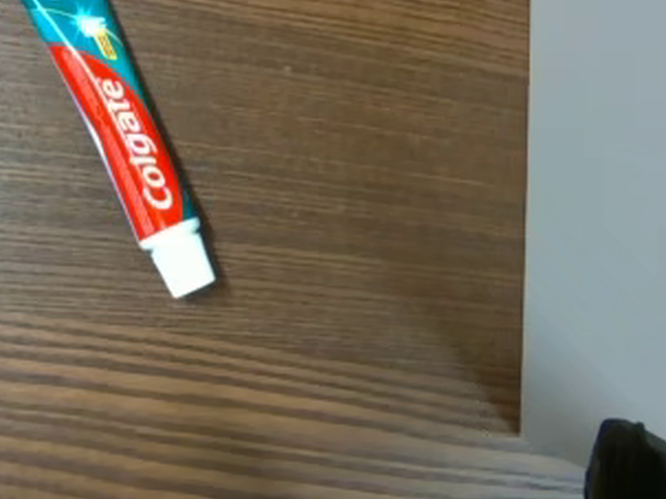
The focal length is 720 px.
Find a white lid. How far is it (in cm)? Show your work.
Pixel: (176, 253)
Endpoints: (170, 235), (196, 288)
Apparent span = sqrt((196 - 170)^2 + (288 - 235)^2) = 59 px
Real span ≈ 2.0 cm
Depth = focal length * real span / apparent span = 720 * 2.0 / 59 = 24.4 cm
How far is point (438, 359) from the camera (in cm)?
27.0
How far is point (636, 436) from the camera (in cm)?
8.5
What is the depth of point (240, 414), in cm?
25.6
